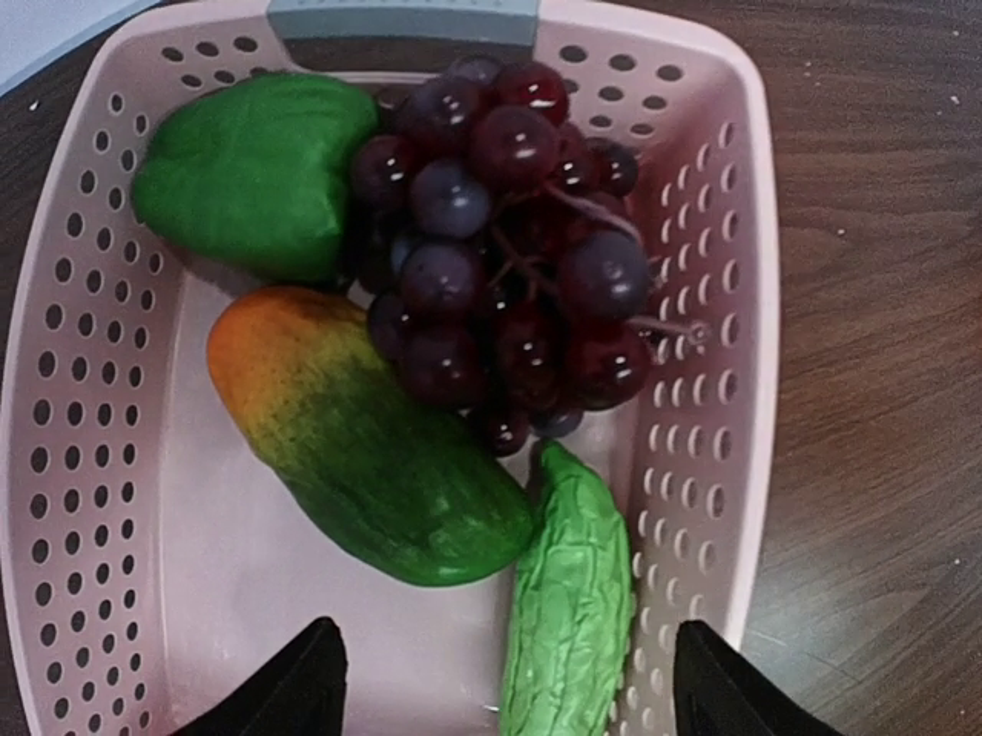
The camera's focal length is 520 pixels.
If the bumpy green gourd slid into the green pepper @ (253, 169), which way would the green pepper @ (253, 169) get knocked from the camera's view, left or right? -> Left
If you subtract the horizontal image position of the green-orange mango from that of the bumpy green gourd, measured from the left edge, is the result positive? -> Yes
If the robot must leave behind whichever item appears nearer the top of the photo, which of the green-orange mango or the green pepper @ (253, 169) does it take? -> The green-orange mango
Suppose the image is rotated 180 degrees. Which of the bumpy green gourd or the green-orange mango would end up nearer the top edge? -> The bumpy green gourd
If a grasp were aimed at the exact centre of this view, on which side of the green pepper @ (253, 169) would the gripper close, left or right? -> Right
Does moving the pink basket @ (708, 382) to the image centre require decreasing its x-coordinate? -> Yes
